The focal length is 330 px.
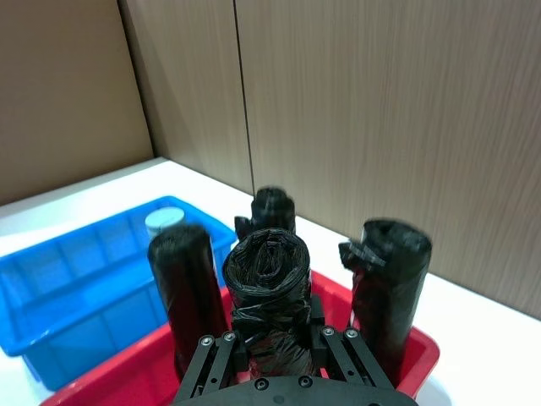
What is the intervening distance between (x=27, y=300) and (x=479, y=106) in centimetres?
55.7

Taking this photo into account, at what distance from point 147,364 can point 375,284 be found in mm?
195

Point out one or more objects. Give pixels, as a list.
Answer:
- lid [165, 222]

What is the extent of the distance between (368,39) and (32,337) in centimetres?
44.4

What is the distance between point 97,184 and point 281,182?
46.0cm

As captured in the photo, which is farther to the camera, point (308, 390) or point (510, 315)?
point (510, 315)

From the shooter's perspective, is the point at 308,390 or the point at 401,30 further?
the point at 401,30

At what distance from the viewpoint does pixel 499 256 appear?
0.36 m

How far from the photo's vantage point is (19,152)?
70.2 centimetres

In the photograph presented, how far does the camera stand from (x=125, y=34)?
0.78 m

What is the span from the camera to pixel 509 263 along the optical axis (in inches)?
13.83

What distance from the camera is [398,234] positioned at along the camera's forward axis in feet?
0.71

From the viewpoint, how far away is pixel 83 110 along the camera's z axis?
2.501ft

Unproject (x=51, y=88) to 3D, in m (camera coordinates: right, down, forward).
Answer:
(-0.466, -0.247, 0.706)

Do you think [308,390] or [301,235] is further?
[301,235]

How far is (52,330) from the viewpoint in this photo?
28.6 cm

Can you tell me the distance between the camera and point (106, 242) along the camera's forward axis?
462mm

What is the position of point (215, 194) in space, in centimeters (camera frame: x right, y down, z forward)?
(-10.7, -1.7, 67.6)
